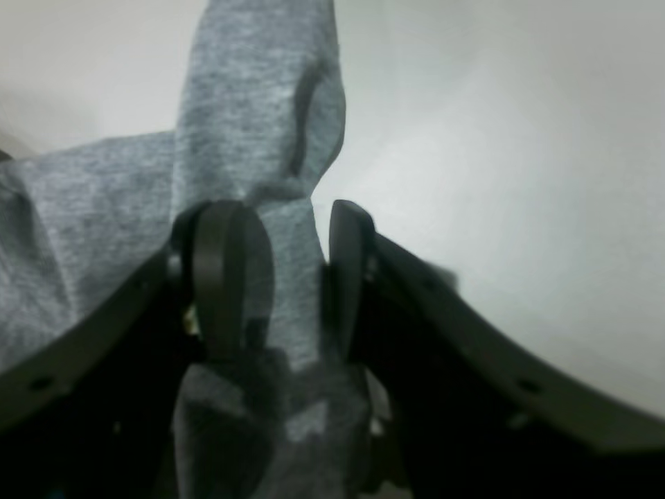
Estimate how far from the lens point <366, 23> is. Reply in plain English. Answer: Around 5.2 inches.
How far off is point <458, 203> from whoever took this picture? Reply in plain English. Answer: It's about 4.9 inches away.
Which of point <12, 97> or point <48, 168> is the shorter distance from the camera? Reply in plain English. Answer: point <48, 168>
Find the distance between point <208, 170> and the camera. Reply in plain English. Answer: Somewhere near 4.3 inches.
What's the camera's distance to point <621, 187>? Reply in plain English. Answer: About 4.6 inches.
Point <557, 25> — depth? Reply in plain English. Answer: 4.9 inches from the camera.
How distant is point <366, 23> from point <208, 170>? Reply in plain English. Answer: It's about 3.0 inches.
